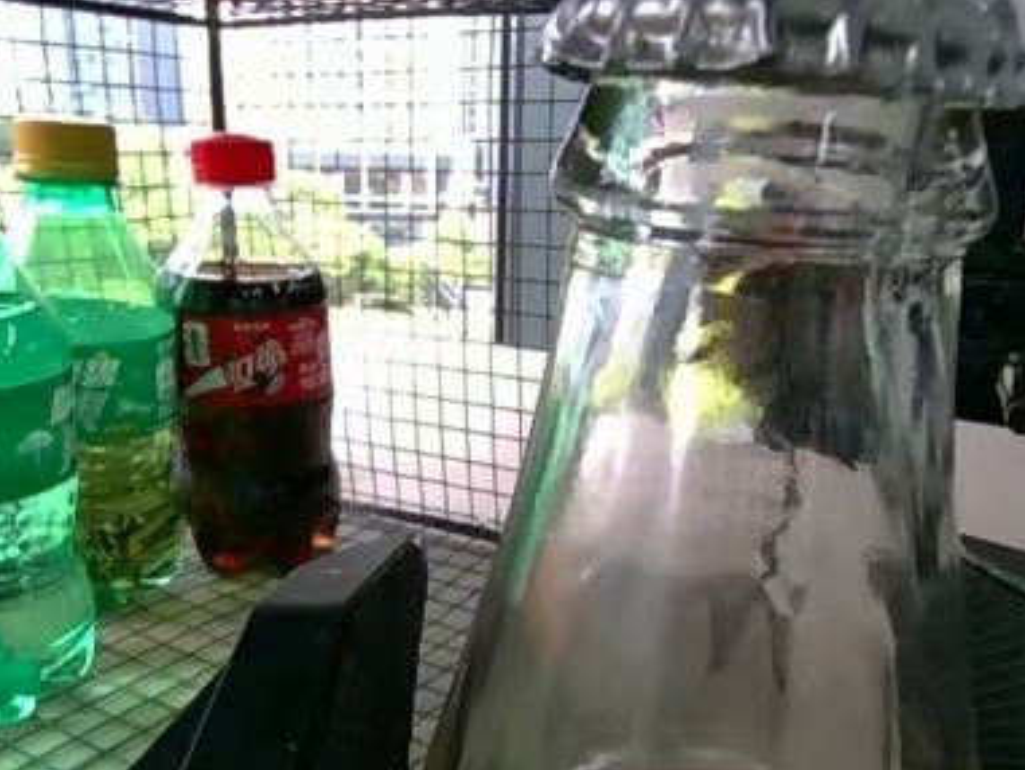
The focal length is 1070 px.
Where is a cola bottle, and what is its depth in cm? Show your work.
Location: (246, 289)
Edges: (237, 136), (266, 566)
Size in pixels = √((266 - 237)² + (566 - 136)²) = 431 px
Physical size ≈ 15.5 cm
Distance from the camera = focal length · physical size / size in pixels = 1070 · 15.5 / 431 = 38.5 cm
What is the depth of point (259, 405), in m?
0.38
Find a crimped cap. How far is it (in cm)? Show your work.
Location: (768, 9)
Edges: (563, 0), (1017, 31)
Size in pixels = √((1017 - 563)² + (31 - 0)²) = 455 px
Physical size ≈ 3.1 cm
Distance from the camera = focal length · physical size / size in pixels = 1070 · 3.1 / 455 = 7.3 cm
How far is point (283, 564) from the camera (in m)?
0.41
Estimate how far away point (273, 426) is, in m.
0.38
